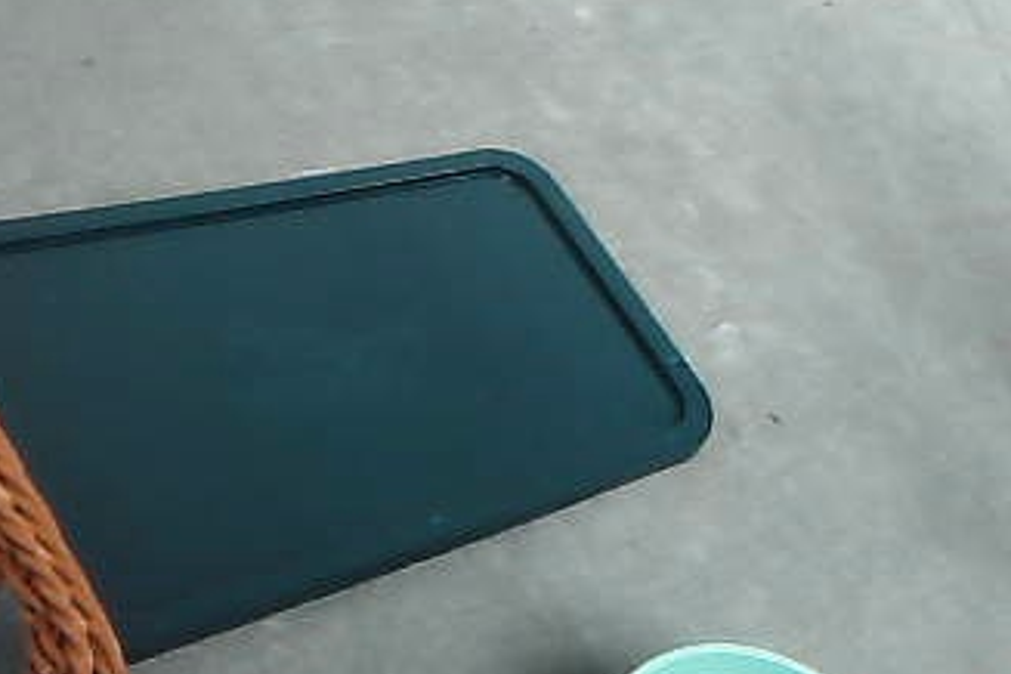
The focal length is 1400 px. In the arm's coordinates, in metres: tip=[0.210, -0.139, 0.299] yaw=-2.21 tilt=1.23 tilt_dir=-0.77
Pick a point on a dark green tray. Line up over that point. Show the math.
Dark green tray: at (273, 394)
Going straight down, the gripper lands: below the image
Offset right in the image: about -0.008 m
Offset up in the image: about 0.261 m
Image right, in the arm's axes = (cos(yaw), sin(yaw)) = (cos(-2.21), sin(-2.21)) = (-0.597, -0.803)
Image up, in the arm's axes = (-sin(yaw), cos(yaw)) = (0.803, -0.597)
Move = offset right * image right + offset up * image up = -0.008 * (-0.597, -0.803) + 0.261 * (0.803, -0.597) = (0.214, -0.149) m
Target = tip + move = (0.210, -0.139) + (0.214, -0.149) = (0.424, -0.288) m
Distance to move = sqrt(0.214^2 + (-0.149)^2) = 0.261 m
Already lined up (within 0.02 m)? 0.261 >= 0.02, so no
